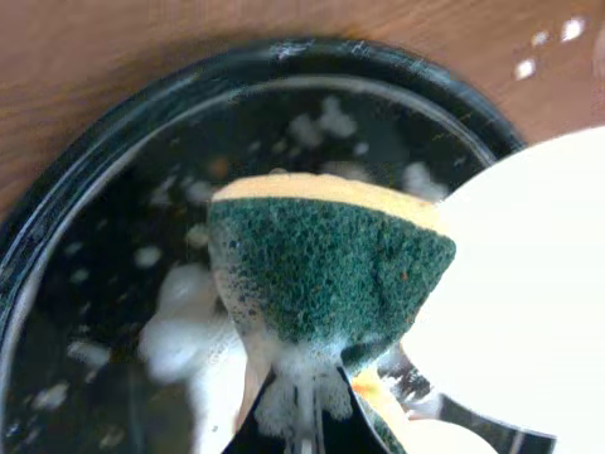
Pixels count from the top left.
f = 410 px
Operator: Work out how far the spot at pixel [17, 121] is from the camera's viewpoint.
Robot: About 17.0 cm from the camera.
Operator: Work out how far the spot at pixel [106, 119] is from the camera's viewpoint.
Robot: About 17.1 cm from the camera.
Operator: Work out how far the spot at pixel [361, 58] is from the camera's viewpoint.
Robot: About 21.5 cm from the camera.
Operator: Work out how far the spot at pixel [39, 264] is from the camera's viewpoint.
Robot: About 17.0 cm from the camera.
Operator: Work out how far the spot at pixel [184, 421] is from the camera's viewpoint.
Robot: About 20.0 cm from the camera.
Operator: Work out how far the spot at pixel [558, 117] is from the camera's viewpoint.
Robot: About 30.2 cm from the camera.
